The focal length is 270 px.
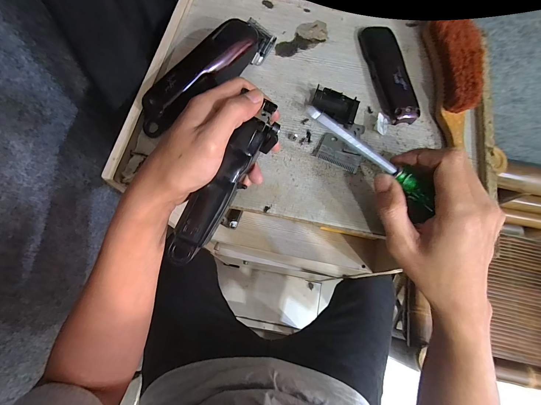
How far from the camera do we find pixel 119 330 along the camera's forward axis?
0.907 feet

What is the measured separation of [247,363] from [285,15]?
1.789ft

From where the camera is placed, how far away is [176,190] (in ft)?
0.73

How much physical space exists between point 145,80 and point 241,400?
1.536ft

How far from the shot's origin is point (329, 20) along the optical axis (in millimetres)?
352

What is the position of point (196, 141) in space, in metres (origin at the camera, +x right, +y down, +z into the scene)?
(-0.058, -0.048, 0.211)

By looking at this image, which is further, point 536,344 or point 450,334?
point 536,344

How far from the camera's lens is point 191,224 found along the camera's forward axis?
0.847 ft

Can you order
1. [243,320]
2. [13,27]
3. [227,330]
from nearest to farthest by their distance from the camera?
[13,27]
[227,330]
[243,320]

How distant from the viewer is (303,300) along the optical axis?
3.580ft

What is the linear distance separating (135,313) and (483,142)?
1.375 ft

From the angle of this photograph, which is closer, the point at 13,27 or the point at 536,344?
the point at 13,27

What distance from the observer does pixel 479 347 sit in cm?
23.3

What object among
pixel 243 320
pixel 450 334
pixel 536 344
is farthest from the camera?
pixel 243 320

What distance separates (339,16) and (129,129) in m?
0.30

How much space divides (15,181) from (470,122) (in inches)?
23.67

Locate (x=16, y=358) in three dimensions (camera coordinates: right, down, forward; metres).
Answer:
(-0.411, 0.253, 0.433)

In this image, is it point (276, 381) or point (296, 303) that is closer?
point (276, 381)

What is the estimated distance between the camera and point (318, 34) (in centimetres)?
34.6

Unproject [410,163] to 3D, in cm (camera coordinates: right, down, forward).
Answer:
(12.3, -3.4, 23.4)

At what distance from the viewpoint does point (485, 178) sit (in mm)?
281

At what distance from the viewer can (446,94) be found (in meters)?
0.30

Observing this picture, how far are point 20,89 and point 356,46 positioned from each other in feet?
1.50
